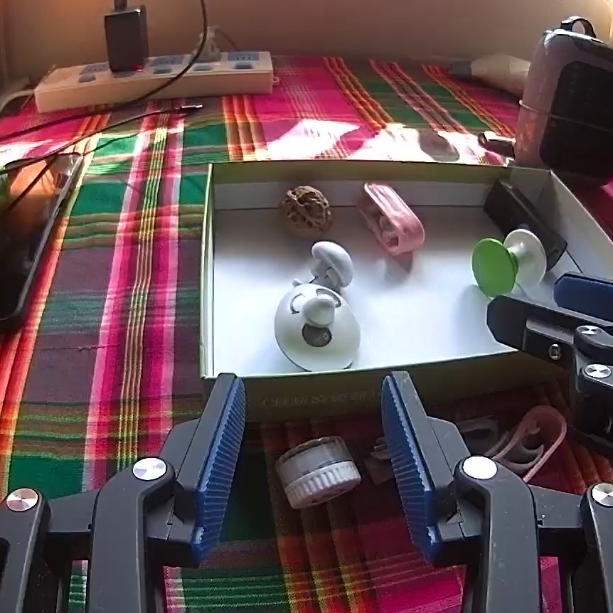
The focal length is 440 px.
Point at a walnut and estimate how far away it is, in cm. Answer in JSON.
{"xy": [306, 211], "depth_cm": 23.7}
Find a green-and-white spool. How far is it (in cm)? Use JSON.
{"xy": [508, 261], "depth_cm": 21.5}
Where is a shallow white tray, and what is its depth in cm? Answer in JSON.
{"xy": [455, 341], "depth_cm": 21.0}
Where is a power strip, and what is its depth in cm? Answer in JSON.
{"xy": [156, 78], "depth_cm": 37.8}
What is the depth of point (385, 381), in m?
0.114
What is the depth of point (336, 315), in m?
0.190
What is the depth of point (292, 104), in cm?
39.7
